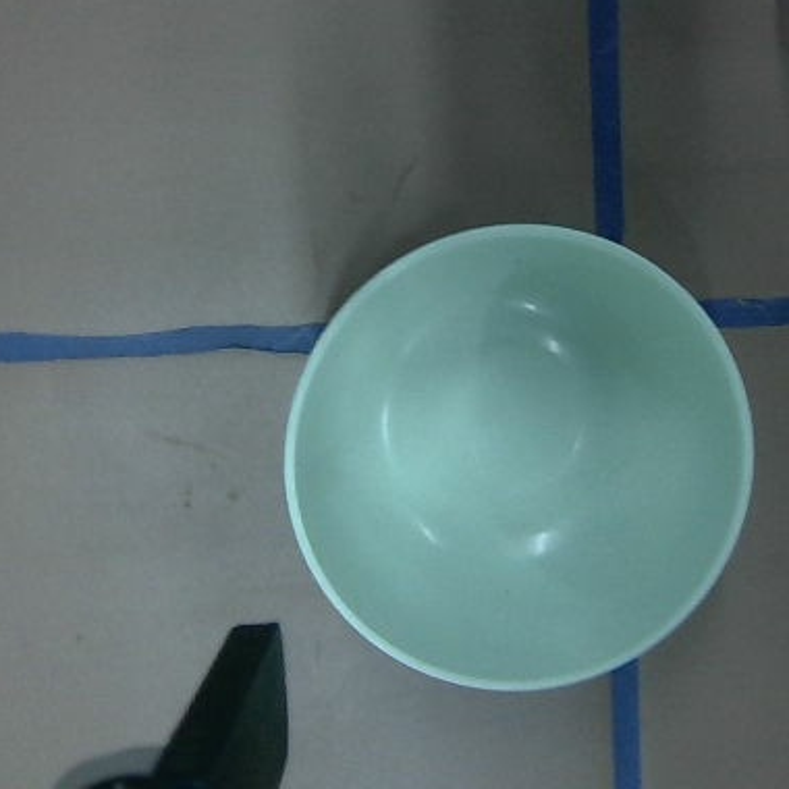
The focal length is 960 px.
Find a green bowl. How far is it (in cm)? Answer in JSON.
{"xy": [518, 447], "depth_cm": 32.3}
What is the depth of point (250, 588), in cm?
32.2
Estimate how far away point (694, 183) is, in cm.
32.6
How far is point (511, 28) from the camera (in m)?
0.313
